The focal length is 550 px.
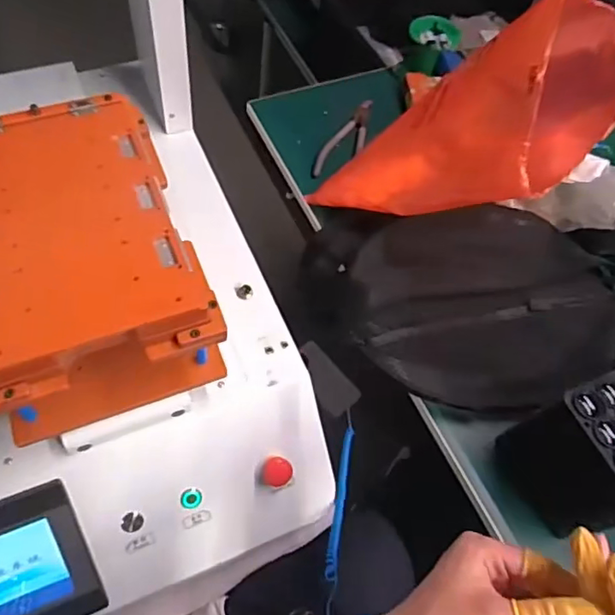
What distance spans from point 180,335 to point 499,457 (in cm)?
32.9

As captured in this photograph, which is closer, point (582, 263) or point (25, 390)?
point (25, 390)

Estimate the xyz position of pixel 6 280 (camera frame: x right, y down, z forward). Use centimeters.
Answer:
(-22.6, -2.0, 39.7)

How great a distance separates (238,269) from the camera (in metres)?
0.62

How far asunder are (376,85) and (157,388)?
515 mm

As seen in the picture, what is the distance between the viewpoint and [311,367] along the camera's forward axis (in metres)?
1.31

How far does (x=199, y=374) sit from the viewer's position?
1.700ft

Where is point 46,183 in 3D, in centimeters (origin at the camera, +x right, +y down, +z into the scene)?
(-21.8, -10.3, 44.2)

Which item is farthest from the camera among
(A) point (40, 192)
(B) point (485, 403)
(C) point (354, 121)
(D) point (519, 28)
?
(C) point (354, 121)

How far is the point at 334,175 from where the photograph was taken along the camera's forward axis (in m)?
0.66

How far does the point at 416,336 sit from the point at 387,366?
4.6 cm

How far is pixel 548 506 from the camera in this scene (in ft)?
1.64

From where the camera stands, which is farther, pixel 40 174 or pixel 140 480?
pixel 140 480

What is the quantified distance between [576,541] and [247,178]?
1697mm

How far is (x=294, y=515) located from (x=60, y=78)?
0.62m

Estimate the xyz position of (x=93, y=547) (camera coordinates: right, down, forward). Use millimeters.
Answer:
(-207, 231, 527)

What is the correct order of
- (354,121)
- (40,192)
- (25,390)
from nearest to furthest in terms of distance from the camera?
(25,390) → (40,192) → (354,121)

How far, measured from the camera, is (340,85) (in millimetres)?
749

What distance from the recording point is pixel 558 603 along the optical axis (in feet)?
1.12

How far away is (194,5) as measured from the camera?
65.53 inches

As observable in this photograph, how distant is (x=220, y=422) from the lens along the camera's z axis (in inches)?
21.76

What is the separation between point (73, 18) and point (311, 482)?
2553mm
